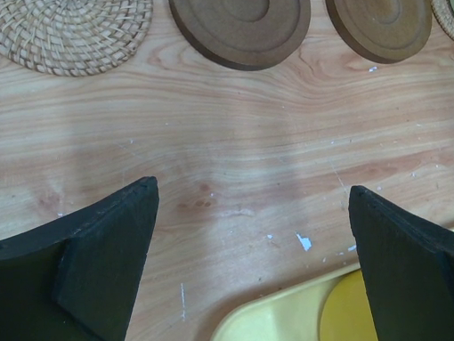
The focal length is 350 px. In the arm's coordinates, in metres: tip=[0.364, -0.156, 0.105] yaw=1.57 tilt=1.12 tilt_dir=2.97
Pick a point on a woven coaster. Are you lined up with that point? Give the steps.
Woven coaster: at (445, 14)
Going straight down, the gripper lands at: (206, 201)
Error right in the image ≈ 0.223 m
Error up in the image ≈ 0.191 m
Image right, in the arm's axes = (cos(yaw), sin(yaw)) = (cos(1.57), sin(1.57)) = (0.001, 1.000)
Image up, in the arm's axes = (-sin(yaw), cos(yaw)) = (-1.000, 0.001)
Move = error right × image right + error up × image up = 0.223 × (0.001, 1.000) + 0.191 × (-1.000, 0.001) = (-0.191, 0.223) m
New position = tip + move = (0.364, -0.156) + (-0.191, 0.223) = (0.173, 0.067) m
Distance to move = √((-0.191)² + 0.223²) = 0.294 m
Lined up (within 0.02 m)? 0.294 ≥ 0.02, so no
